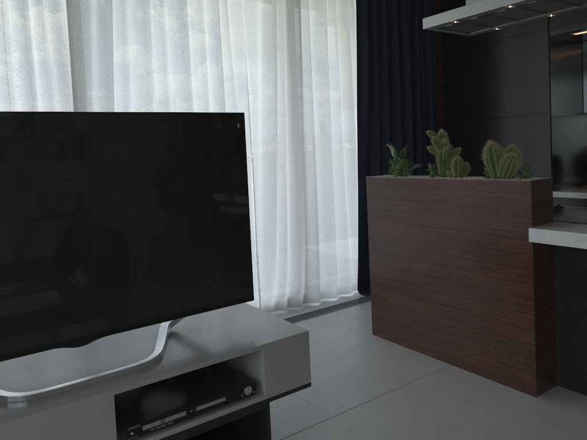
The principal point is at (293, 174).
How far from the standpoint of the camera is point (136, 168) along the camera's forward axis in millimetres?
1639

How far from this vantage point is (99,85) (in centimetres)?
286

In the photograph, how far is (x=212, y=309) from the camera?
1.80 m

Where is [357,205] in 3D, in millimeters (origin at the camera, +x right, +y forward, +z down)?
(496, 3930, 242)

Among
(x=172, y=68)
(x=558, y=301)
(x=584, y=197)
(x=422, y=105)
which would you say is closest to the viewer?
(x=558, y=301)

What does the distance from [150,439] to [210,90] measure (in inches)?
88.0

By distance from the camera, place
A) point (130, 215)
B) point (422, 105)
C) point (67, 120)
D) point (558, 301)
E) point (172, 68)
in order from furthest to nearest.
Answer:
point (422, 105), point (172, 68), point (558, 301), point (130, 215), point (67, 120)

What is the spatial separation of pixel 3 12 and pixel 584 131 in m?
4.00

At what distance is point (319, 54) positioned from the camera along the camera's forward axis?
147 inches

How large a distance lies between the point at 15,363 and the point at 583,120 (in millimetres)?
4016

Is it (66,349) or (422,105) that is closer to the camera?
(66,349)

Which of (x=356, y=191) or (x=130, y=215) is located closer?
(x=130, y=215)

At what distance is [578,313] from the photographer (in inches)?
88.1

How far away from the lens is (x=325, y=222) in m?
3.81

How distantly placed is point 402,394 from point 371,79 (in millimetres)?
2426

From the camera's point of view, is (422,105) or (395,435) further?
(422,105)

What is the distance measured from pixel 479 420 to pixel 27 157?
196 centimetres

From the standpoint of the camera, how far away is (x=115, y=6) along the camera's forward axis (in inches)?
115

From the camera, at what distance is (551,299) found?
7.55 feet

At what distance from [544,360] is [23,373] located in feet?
6.87

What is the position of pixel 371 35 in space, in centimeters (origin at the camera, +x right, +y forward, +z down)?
(61, 397, -109)

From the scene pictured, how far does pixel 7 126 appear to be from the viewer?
1429 mm

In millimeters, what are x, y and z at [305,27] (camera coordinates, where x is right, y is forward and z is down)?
(85, 3670, -1071)
